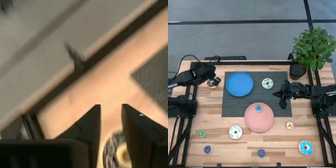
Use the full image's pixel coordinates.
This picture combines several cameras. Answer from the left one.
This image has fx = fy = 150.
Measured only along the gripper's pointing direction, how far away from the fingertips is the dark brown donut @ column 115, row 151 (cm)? 7.1
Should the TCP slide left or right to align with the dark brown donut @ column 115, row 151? right
